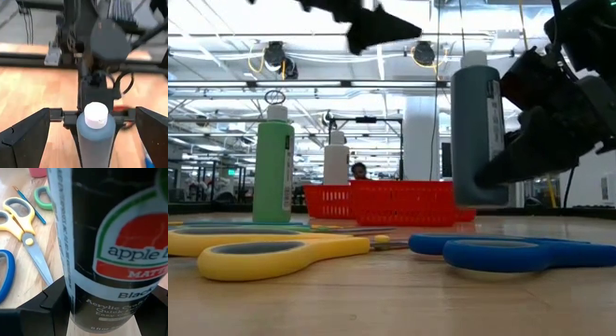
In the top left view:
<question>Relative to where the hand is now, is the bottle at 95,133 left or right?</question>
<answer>right</answer>
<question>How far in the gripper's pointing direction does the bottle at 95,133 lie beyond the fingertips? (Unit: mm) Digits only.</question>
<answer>51</answer>
